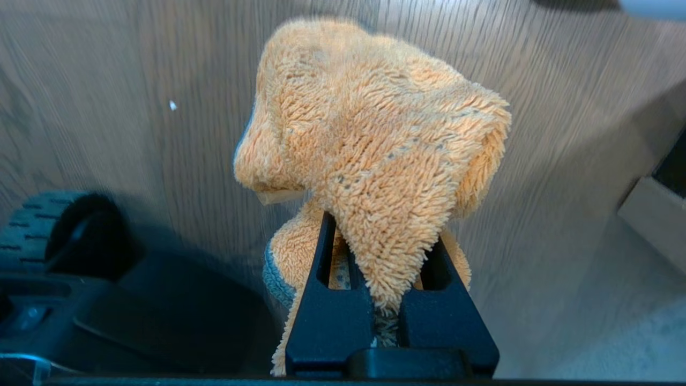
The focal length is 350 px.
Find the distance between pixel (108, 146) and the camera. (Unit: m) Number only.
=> 0.418
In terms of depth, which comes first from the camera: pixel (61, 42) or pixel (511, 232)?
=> pixel (61, 42)
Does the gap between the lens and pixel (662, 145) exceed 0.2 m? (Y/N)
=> Y
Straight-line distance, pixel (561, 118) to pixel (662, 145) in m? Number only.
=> 0.143
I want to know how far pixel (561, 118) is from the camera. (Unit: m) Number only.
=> 0.400
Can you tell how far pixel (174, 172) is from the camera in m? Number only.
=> 0.437
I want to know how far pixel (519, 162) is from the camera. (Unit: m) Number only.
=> 0.430
